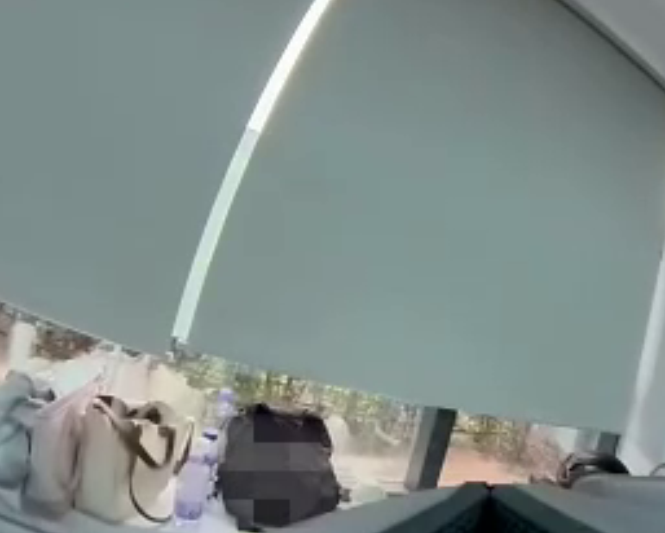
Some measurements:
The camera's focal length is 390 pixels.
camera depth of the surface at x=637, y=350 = 1.31 m.
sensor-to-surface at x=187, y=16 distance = 1.15 m.
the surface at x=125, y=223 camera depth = 1.10 m.
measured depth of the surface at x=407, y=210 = 1.20 m.
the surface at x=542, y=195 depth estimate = 1.27 m.
